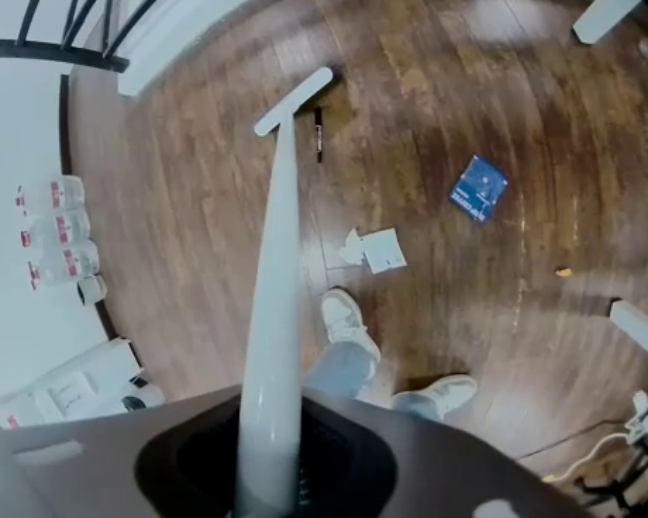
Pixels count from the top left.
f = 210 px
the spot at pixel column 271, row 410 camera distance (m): 0.07
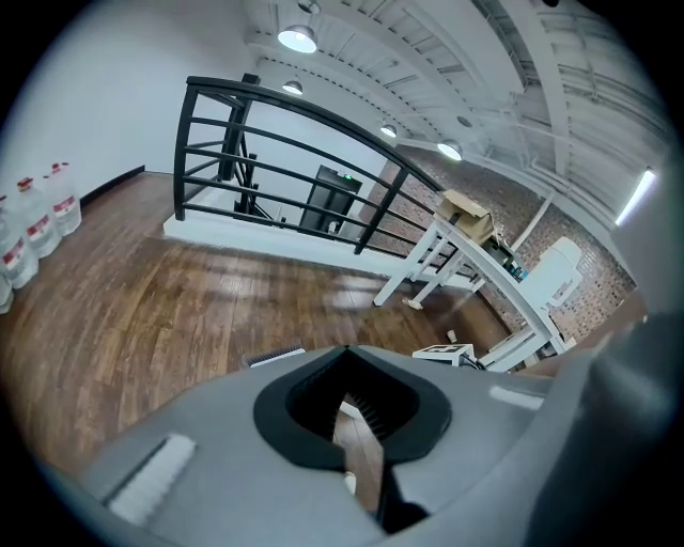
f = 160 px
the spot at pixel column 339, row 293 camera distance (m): 1.16
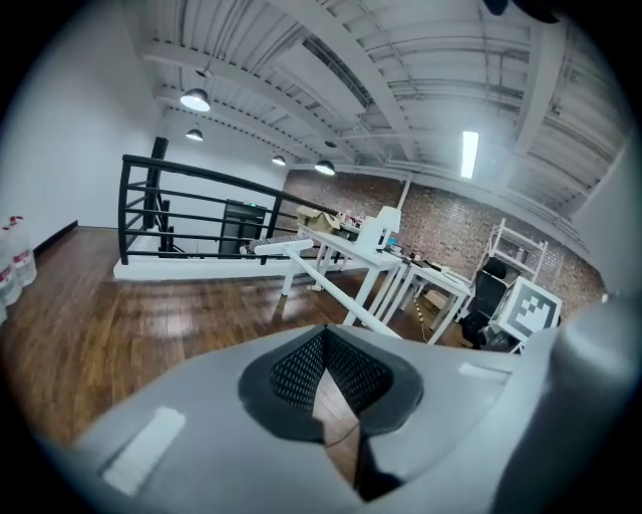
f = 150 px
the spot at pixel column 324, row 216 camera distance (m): 1.16
